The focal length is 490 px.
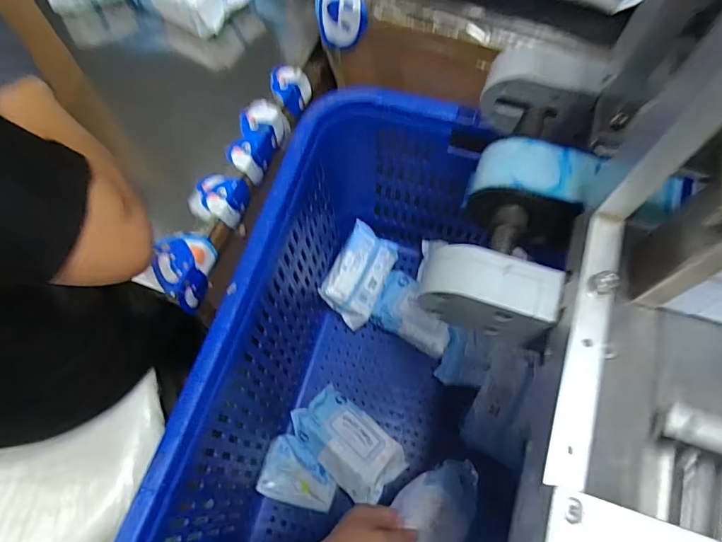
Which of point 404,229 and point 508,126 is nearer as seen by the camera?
point 508,126

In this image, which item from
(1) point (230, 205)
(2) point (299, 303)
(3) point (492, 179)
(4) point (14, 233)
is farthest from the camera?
(2) point (299, 303)

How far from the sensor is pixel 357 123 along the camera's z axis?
70.1 centimetres

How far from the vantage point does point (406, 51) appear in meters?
0.650

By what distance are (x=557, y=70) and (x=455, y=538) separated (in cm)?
50.7

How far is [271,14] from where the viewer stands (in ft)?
2.639

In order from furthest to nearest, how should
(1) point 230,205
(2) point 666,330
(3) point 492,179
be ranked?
(1) point 230,205 → (3) point 492,179 → (2) point 666,330

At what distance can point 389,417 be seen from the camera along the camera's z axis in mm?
849

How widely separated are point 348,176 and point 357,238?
5.36 inches

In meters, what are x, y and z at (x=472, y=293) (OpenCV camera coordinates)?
(0.082, 0.016, 0.360)

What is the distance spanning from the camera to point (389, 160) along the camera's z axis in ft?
2.516

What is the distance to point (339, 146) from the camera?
71.6cm

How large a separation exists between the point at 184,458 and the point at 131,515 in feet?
0.224

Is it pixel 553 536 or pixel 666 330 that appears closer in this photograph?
pixel 553 536

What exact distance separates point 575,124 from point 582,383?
0.941 ft

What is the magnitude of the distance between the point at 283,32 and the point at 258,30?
7.5cm

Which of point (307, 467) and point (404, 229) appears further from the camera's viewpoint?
point (404, 229)

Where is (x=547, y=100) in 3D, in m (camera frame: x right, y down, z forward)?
(0.173, -0.158, 0.450)

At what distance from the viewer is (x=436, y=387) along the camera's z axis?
85.7cm

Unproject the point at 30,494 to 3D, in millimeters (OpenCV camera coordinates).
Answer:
(-437, 295, 644)

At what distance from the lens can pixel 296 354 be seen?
2.722ft

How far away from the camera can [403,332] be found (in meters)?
0.869

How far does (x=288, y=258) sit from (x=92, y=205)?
0.326 meters
